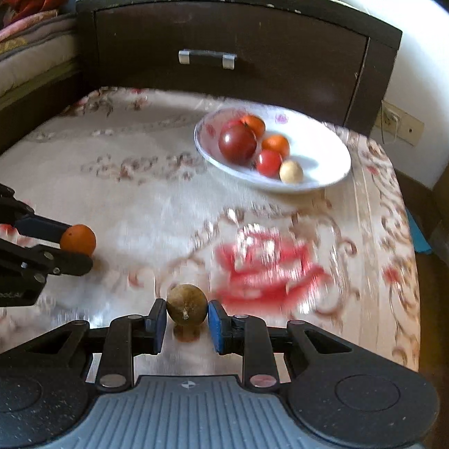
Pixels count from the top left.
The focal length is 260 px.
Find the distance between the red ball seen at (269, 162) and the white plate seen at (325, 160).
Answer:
About 3.4 inches.
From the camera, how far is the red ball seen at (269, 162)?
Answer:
About 9.6 inches.
